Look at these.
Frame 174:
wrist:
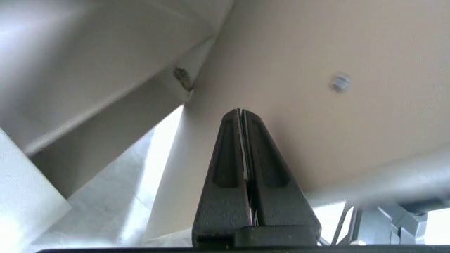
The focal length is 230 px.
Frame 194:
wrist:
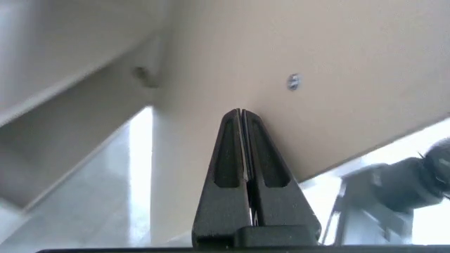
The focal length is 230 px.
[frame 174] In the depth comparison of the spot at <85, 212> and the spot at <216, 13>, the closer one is the spot at <216, 13>.
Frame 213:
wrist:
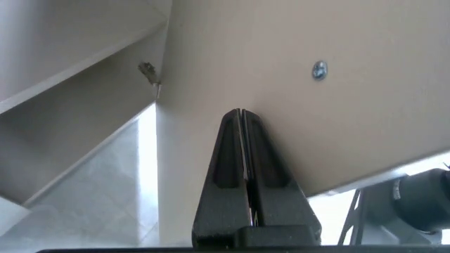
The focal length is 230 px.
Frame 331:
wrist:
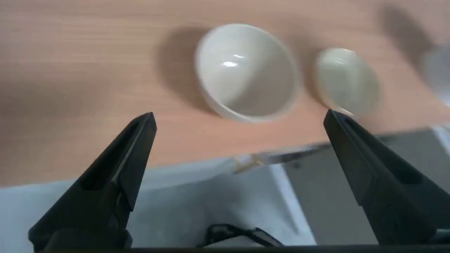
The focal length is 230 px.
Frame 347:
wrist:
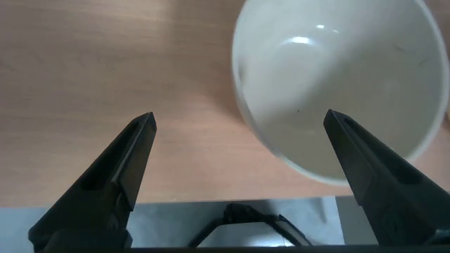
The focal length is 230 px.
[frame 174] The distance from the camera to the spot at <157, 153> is 725 mm.
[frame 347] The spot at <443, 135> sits 241 mm from the camera.
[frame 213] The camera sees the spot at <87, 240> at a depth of 563 mm.
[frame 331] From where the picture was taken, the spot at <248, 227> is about 1101 mm away.
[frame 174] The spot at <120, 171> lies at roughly 651 mm from the camera.
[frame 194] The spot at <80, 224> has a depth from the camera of 574 mm.
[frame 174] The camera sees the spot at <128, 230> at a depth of 613 mm.
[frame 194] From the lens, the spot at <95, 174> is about 628 mm away.
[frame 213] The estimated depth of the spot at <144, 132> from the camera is 718 mm.
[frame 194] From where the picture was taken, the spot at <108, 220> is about 606 mm away.
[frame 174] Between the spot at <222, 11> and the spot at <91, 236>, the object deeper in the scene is the spot at <91, 236>.
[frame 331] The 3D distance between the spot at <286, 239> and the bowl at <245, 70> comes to 1065 mm.
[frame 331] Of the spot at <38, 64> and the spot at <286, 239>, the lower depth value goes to the spot at <38, 64>.
